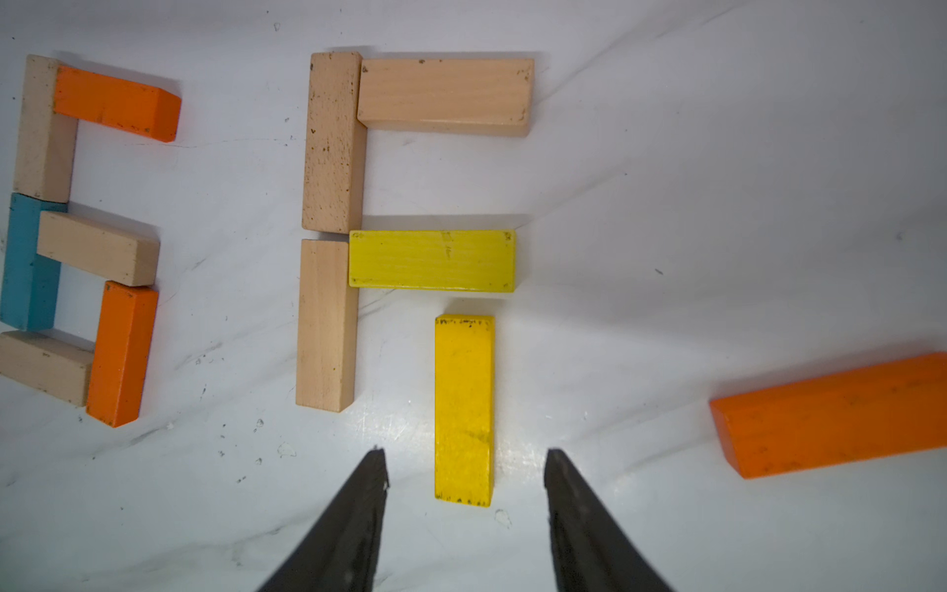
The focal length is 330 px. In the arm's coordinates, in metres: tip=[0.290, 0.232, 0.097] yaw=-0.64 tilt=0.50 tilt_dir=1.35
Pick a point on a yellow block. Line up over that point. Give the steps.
Yellow block: pixel (464, 405)
Where the gripper would land: (495, 390)
Error right in the image ≈ -0.015 m
Error up in the image ≈ -0.008 m
Image right, in the arm's axes = (cos(yaw), sin(yaw)) = (cos(-0.64), sin(-0.64)) = (0.802, -0.597)
Image up, in the arm's axes = (-sin(yaw), cos(yaw)) = (0.597, 0.802)
Move = error right × image right + error up × image up = -0.015 × (0.802, -0.597) + (-0.008) × (0.597, 0.802) = (-0.017, 0.003) m
New position = tip + move = (0.290, 0.232) + (-0.017, 0.003) = (0.273, 0.235) m
Distance to move = √((-0.017)² + 0.003²) = 0.017 m
Lined up before the move (within 0.02 m)? 0.017 < 0.02, so yes
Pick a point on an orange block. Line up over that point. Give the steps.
Orange block: pixel (830, 415)
Where the gripper would land: (495, 390)
Error right in the image ≈ 0.138 m
Error up in the image ≈ 0.002 m
Image right, in the arm's axes = (cos(yaw), sin(yaw)) = (cos(-0.64), sin(-0.64)) = (0.802, -0.597)
Image up, in the arm's axes = (-sin(yaw), cos(yaw)) = (0.597, 0.802)
Move = error right × image right + error up × image up = 0.138 × (0.802, -0.597) + 0.002 × (0.597, 0.802) = (0.112, -0.081) m
New position = tip + move = (0.290, 0.232) + (0.112, -0.081) = (0.402, 0.151) m
Distance to move = √(0.112² + (-0.081)²) = 0.138 m
Lined up before the move (within 0.02 m)? 0.138 ≥ 0.02, so no
